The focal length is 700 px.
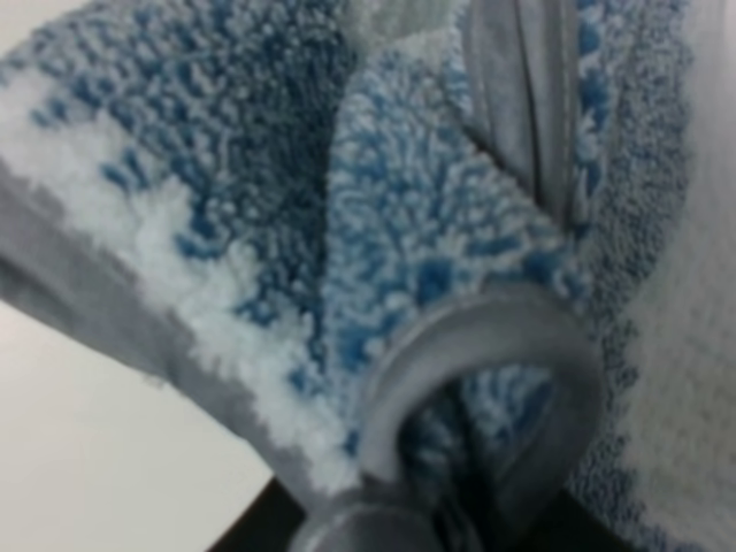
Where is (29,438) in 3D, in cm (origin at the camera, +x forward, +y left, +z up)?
(22.8, 10.9, -5.3)

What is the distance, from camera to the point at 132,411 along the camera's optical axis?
0.231 metres

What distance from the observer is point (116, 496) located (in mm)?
232

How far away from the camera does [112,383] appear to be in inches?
9.06

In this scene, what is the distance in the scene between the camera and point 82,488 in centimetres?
23.1

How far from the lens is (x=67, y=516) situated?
0.755ft

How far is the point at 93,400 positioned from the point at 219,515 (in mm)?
56

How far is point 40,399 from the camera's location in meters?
0.228

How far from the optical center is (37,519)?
0.229m

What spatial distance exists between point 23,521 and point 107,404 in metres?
0.046

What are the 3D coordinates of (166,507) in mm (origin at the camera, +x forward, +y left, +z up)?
(234, 67, -78)

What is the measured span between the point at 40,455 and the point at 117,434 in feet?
0.081

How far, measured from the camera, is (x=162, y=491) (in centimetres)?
23.3
